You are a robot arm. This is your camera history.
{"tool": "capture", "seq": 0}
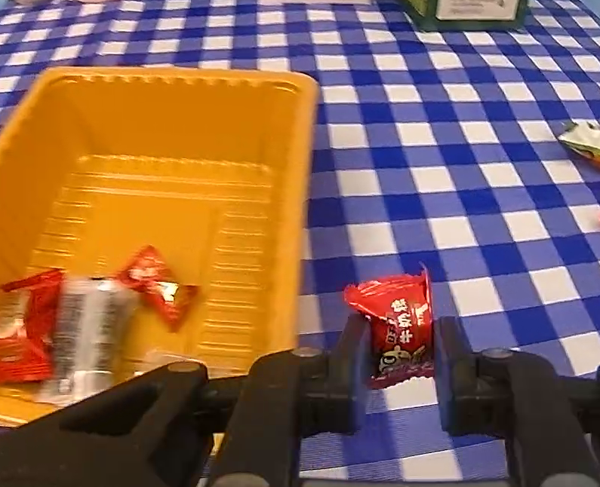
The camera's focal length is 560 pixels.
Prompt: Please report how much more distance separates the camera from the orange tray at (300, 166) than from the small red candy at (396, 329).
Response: In this image, the orange tray at (300, 166) is behind the small red candy at (396, 329) by roughly 17.7 centimeters.

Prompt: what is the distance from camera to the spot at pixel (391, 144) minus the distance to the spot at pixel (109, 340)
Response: Subtracting the depth of the spot at pixel (109, 340) from that of the spot at pixel (391, 144) gives 14.6 centimeters.

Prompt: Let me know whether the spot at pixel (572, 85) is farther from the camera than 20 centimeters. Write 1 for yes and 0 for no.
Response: 1

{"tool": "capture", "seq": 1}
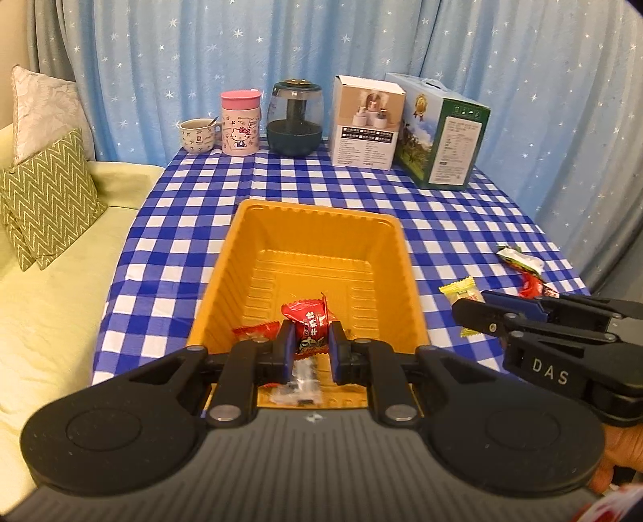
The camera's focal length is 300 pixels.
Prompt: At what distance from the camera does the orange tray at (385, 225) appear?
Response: The orange tray at (385, 225) sits 39.5 centimeters from the camera.

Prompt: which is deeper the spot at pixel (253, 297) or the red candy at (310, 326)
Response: Ranking the spot at pixel (253, 297) and the red candy at (310, 326) by depth, the farther comes out as the spot at pixel (253, 297).

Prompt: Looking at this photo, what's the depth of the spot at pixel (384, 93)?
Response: The distance between the lens and the spot at pixel (384, 93) is 53.1 centimeters.

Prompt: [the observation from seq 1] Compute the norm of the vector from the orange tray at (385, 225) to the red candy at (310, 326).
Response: The segment joining the orange tray at (385, 225) and the red candy at (310, 326) has a length of 27.6 centimeters.

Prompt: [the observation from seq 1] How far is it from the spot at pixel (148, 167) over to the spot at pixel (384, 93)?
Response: The estimated distance from the spot at pixel (384, 93) to the spot at pixel (148, 167) is 87.3 centimeters.

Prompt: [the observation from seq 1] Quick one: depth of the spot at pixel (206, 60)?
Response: The distance between the camera and the spot at pixel (206, 60) comes out to 76.9 centimeters.

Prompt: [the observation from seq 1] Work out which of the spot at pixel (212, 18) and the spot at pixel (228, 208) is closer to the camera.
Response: Depth-wise, of the spot at pixel (212, 18) and the spot at pixel (228, 208), the nearer is the spot at pixel (228, 208).

